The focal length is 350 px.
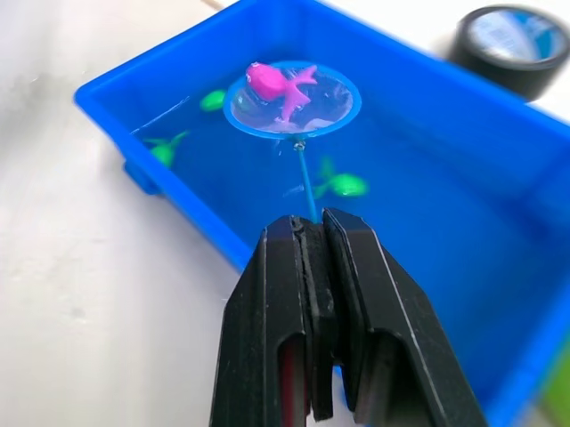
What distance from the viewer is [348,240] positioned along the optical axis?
70 millimetres

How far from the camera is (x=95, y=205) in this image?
261 mm

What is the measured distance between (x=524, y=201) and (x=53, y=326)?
309 millimetres

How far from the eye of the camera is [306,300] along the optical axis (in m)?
0.061

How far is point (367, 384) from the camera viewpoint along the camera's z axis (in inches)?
2.36

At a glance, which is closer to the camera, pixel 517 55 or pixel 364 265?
pixel 364 265

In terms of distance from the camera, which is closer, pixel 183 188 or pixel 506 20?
pixel 183 188

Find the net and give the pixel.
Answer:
(292, 100)

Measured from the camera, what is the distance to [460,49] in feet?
0.953

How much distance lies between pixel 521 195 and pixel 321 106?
140 millimetres

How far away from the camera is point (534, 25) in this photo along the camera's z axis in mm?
310

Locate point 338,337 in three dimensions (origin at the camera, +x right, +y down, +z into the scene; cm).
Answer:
(1.0, 2.3, 6.2)

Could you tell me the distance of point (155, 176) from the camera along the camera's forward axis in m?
0.209

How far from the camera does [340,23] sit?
0.265 metres

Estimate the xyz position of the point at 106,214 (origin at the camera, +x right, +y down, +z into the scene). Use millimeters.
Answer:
(-133, 3, 256)

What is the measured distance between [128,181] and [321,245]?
0.759 feet

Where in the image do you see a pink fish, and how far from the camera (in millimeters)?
[277, 82], 200 millimeters

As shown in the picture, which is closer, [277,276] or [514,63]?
[277,276]

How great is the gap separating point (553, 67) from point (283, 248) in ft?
1.061
